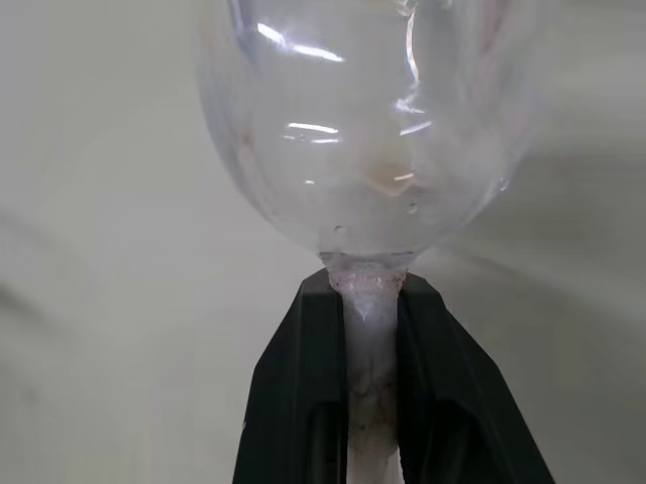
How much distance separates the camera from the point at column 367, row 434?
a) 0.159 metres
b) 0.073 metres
b
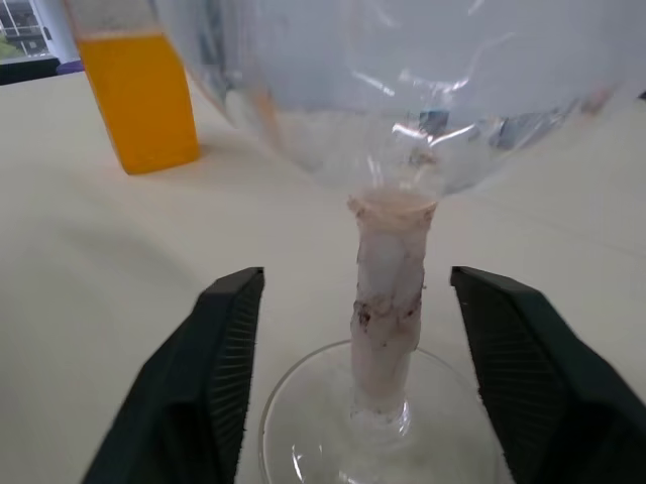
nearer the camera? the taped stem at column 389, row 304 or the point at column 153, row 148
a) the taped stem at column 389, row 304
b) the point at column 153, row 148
a
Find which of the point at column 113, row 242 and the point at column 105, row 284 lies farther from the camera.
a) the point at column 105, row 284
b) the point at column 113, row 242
b
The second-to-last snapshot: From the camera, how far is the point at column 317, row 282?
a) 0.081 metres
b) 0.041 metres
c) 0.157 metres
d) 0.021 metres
a
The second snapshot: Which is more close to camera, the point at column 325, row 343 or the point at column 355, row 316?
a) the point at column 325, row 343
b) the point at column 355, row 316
b
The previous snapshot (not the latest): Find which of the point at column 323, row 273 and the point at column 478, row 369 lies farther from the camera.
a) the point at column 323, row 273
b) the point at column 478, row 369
a
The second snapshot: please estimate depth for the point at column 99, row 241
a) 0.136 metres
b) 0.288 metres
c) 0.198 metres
c
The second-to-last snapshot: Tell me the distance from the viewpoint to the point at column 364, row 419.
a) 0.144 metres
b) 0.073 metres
b
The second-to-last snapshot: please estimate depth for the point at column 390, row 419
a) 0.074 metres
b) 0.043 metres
a
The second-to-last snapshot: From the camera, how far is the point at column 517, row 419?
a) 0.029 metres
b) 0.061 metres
b
